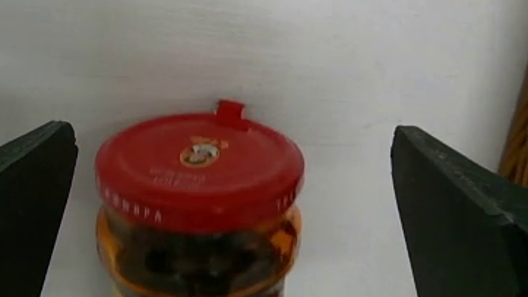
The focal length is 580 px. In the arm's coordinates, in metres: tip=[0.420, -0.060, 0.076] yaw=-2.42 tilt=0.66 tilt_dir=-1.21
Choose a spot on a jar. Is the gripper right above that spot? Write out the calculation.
Jar: pixel (198, 224)
Going straight down, the gripper lands at: (191, 72)
Gap right in the picture ≈ -0.008 m
Gap up in the picture ≈ -0.025 m
Picture right, in the arm's axes = (cos(yaw), sin(yaw)) = (cos(-2.42), sin(-2.42)) = (-0.751, -0.661)
Picture up, in the arm's axes = (-sin(yaw), cos(yaw)) = (0.661, -0.751)
Move = gap right * picture right + gap up * picture up = -0.008 * (-0.751, -0.661) + (-0.025) * (0.661, -0.751) = (-0.011, 0.024) m
New position = tip + move = (0.420, -0.060) + (-0.011, 0.024) = (0.409, -0.036) m
Distance to move = sqrt((-0.011)^2 + 0.024^2) = 0.026 m
Lined up (within 0.02 m)? 0.026 >= 0.02, so no
